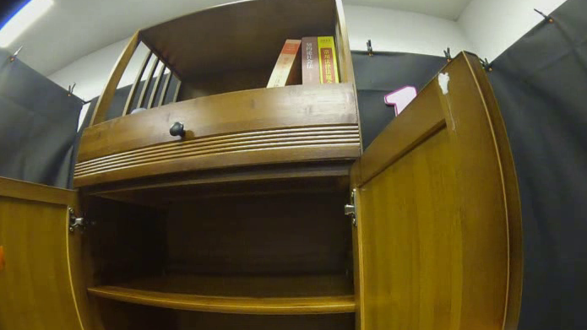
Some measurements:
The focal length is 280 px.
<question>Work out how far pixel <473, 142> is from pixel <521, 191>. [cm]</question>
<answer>approx. 104.7 cm</answer>
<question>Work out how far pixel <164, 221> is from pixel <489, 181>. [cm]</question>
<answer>approx. 91.0 cm</answer>
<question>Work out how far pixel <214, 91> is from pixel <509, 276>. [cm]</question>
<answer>approx. 104.5 cm</answer>
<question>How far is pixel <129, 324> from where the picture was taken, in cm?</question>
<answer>approx. 50.6 cm</answer>
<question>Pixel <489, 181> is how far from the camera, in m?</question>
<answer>approx. 0.098 m</answer>
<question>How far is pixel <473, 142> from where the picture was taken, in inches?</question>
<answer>approx. 4.4 in</answer>
